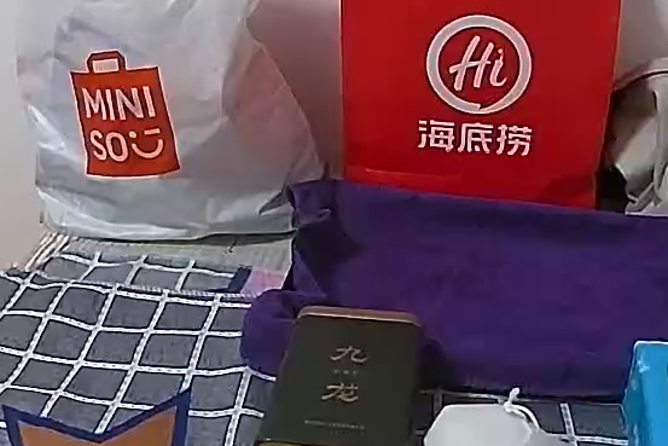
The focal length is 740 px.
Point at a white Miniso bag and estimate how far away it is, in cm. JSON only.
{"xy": [149, 86], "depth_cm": 51.9}
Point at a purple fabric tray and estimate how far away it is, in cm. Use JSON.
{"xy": [505, 285], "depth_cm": 59.6}
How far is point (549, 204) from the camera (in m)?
0.648
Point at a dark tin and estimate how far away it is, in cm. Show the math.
Position in the image: (341, 406)
Edge pixels: (266, 407), (415, 424)
Size in the image = √((415 − 266)² + (424 − 407)²) = 150 px
Physical size ≈ 8.0 cm
Distance = focal length × physical size / size in the image = 740 × 8.0 / 150 = 39.5 cm
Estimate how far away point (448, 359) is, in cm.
47.9
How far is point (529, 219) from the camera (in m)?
0.642
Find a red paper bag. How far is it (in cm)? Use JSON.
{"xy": [478, 59], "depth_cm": 58.3}
